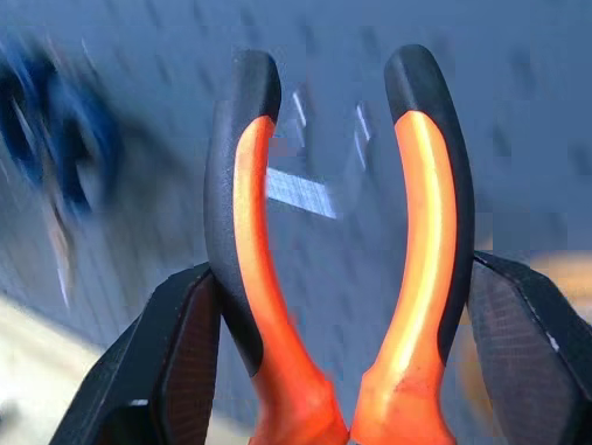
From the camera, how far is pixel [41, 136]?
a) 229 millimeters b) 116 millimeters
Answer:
a
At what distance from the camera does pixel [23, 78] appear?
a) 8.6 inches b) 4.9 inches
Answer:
a
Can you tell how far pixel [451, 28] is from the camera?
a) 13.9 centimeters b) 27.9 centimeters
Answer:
a
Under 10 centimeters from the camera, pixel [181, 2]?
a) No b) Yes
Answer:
a
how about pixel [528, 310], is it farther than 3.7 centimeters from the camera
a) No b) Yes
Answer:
b
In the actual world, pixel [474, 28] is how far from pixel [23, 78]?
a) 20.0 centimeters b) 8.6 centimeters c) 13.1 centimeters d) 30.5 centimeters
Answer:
a
